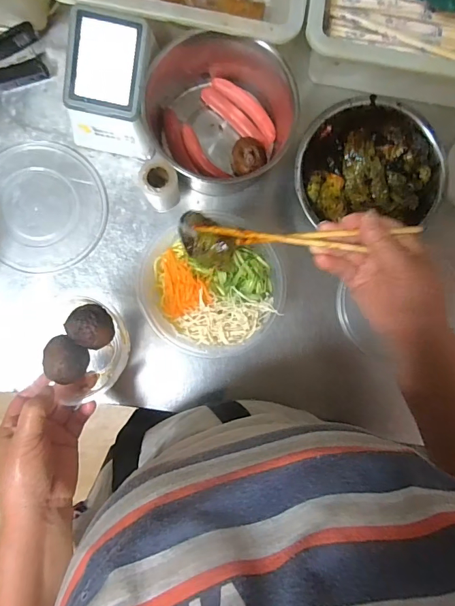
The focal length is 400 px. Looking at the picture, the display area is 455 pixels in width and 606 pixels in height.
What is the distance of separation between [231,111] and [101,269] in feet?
0.874

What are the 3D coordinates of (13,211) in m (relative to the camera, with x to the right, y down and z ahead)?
(-0.271, -0.116, 0.509)

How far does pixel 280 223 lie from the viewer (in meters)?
0.627

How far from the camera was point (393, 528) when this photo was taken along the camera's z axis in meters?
0.244

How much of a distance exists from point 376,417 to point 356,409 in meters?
0.031

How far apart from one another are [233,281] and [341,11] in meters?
0.359

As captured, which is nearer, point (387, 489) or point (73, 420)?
point (387, 489)

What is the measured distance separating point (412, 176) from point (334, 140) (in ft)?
0.365

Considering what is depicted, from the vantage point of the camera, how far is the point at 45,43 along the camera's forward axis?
0.513m

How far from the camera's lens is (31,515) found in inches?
13.23

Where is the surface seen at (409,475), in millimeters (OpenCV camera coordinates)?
(126, 120, 279)

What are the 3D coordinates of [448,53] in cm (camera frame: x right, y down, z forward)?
(27.0, -30.5, 49.2)

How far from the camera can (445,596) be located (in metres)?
0.211

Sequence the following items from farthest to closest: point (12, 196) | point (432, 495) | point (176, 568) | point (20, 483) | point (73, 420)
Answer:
point (12, 196) → point (73, 420) → point (20, 483) → point (432, 495) → point (176, 568)

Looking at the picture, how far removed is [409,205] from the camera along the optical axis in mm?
505

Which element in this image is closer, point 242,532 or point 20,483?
point 242,532

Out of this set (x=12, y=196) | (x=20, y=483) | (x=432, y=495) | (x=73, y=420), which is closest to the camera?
(x=432, y=495)

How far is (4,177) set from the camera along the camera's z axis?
1.685ft

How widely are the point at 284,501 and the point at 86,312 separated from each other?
242mm

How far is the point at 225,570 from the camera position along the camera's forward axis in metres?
0.229

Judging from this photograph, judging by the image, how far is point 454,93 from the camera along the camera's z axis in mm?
503

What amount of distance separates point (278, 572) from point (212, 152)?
0.487 meters

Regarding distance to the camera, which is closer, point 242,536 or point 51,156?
point 242,536
